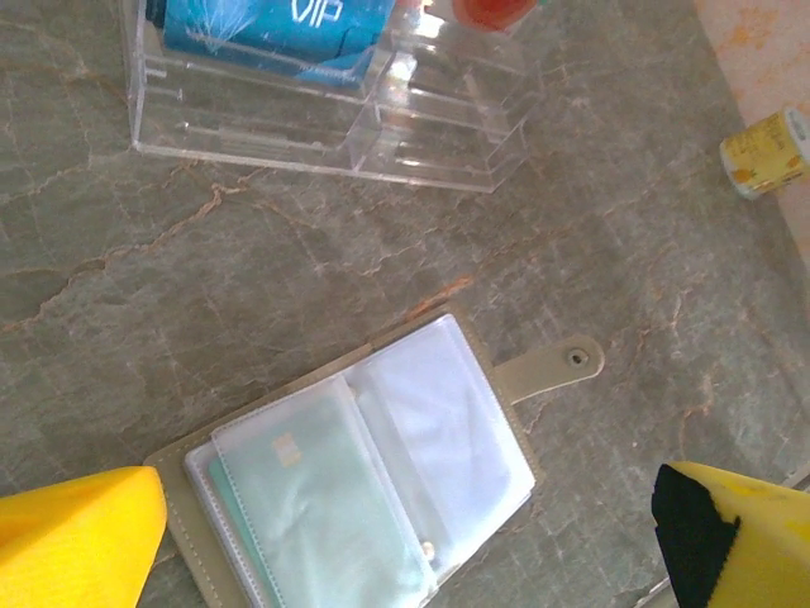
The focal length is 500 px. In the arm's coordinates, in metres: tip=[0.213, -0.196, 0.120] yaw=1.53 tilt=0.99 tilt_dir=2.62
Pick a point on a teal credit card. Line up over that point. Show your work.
Teal credit card: at (305, 497)
Where the gripper would land: (245, 496)
Offset right in the picture: about 0.023 m
Offset up in the picture: about 0.000 m
Picture right, in the arm's axes = (cos(yaw), sin(yaw)) = (cos(1.53), sin(1.53)) = (0.041, 0.999)
Picture up, in the arm's axes = (-sin(yaw), cos(yaw)) = (-0.999, 0.041)
Move = offset right * picture right + offset up * picture up = 0.023 * (0.041, 0.999) + 0.000 * (-0.999, 0.041) = (0.001, 0.023) m
Goal = tip + move = (0.213, -0.196) + (0.001, 0.023) = (0.214, -0.173) m
Distance to move = sqrt(0.001^2 + 0.023^2) = 0.023 m
Lined up before moving (within 0.02 m)? 0.023 >= 0.02, so no
